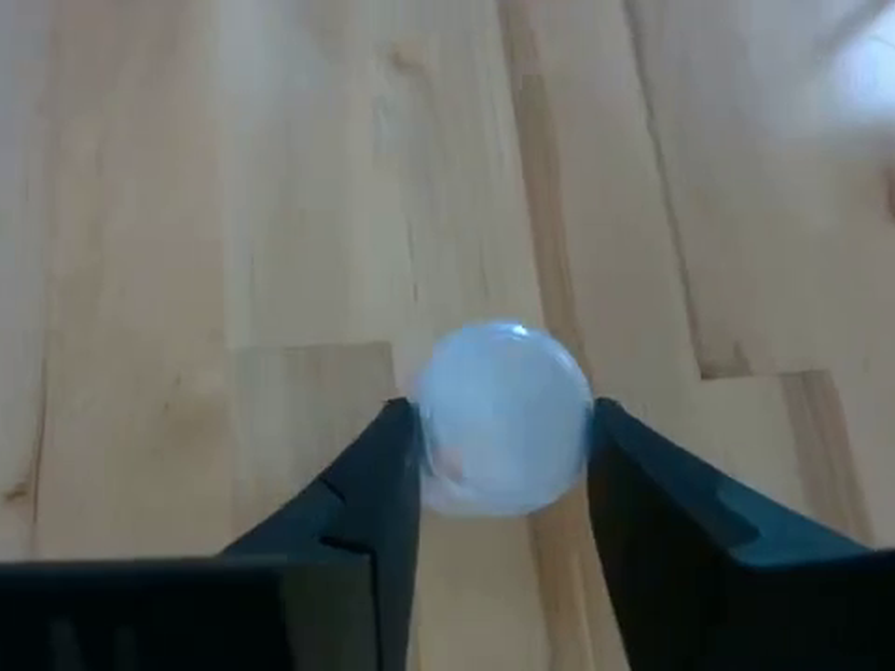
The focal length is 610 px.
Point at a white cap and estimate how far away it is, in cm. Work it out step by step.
Pixel: (502, 397)
Edge pixels: (503, 323), (503, 515)
Size in pixels = 515 - 323 = 192 px
Actual size ≈ 3.3 cm
Depth = focal length × actual size / size in pixels = 610 × 3.3 / 192 = 10.5 cm
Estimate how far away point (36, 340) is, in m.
0.15
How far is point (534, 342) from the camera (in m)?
0.11
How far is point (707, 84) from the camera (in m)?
0.20
